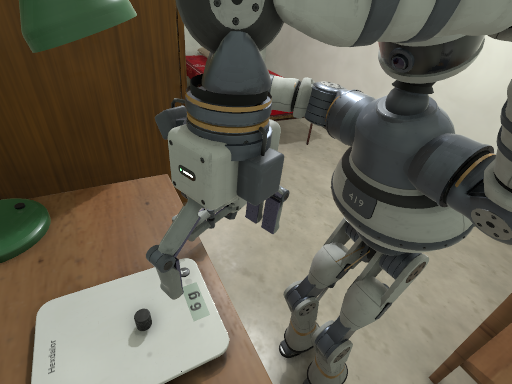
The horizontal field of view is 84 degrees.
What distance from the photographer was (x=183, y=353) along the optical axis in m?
0.35

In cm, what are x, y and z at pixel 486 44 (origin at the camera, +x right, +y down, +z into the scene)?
(149.5, -95.6, 182.9)

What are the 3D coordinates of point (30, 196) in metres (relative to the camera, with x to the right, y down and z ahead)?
(-0.597, 0.012, 0.747)

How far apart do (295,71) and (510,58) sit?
7.343ft

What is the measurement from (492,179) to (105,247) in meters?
0.61

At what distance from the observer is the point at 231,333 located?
1.303ft

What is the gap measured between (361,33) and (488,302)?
6.350 ft

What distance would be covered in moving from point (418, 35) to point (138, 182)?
0.62 m

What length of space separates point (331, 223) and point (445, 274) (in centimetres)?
71.1

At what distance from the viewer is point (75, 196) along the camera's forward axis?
604mm

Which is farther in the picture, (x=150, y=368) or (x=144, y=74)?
(x=144, y=74)

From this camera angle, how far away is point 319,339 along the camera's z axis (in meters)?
0.86

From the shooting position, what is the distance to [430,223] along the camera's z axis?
21.82 inches

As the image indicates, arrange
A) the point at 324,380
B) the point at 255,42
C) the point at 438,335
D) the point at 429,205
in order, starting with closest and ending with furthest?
the point at 255,42 → the point at 429,205 → the point at 324,380 → the point at 438,335

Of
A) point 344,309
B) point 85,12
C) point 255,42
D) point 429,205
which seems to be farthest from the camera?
point 344,309

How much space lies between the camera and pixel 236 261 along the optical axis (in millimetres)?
1593

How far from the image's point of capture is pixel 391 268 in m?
0.76

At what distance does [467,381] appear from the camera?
3.902ft

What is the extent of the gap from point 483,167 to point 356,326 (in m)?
0.56

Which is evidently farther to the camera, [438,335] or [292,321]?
[438,335]

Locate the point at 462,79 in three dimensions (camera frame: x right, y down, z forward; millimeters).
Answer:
(1456, -793, 1988)

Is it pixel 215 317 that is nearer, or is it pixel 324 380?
pixel 215 317

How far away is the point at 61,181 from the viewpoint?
0.76m
